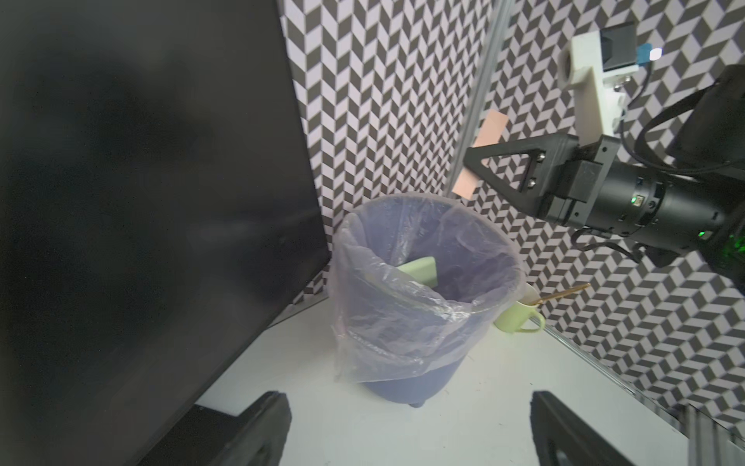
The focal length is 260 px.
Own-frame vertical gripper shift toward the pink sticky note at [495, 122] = up
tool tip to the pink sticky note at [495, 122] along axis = 20.0 cm
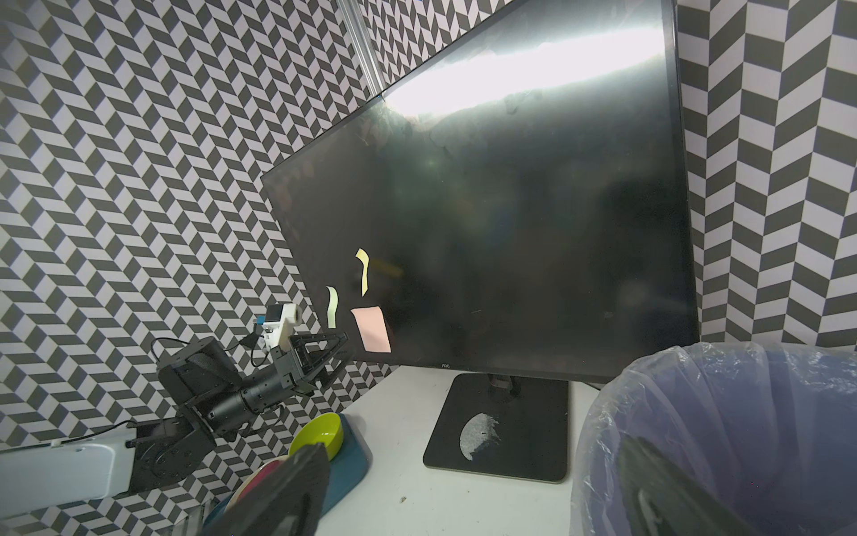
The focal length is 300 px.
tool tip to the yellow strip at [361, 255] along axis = 35.5 cm
